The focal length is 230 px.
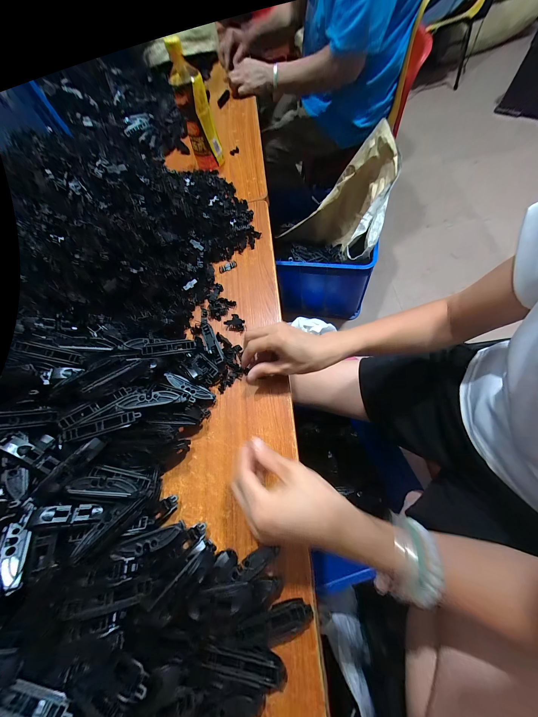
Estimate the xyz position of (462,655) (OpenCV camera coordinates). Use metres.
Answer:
(0.187, 0.287, 0.223)

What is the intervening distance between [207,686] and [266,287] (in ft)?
1.526

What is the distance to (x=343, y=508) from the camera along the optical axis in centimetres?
18.7

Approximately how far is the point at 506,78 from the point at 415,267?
64.47 inches

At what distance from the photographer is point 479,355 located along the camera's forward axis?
354mm

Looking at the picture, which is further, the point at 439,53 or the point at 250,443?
the point at 439,53

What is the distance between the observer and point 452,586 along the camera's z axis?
0.653ft

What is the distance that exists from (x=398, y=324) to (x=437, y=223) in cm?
120.4

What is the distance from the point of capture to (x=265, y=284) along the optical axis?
40.9cm

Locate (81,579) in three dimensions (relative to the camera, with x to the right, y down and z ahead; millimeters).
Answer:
(-179, 211, 221)

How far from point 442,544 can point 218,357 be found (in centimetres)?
32.6

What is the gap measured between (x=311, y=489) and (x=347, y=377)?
11.65 inches

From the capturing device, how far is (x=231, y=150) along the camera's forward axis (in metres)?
0.593

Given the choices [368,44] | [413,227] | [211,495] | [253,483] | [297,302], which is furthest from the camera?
[413,227]

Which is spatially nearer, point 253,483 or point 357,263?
point 253,483

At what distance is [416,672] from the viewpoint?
245 millimetres

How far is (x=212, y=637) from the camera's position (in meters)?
0.218

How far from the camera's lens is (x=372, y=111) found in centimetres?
69.0

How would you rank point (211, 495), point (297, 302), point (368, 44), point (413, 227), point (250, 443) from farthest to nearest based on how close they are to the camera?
point (413, 227)
point (297, 302)
point (368, 44)
point (211, 495)
point (250, 443)

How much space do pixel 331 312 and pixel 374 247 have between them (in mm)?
349

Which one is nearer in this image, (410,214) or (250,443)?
(250,443)

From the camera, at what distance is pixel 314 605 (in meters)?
0.234

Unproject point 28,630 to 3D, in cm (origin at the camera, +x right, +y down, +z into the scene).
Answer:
(-20.9, 23.5, 20.0)
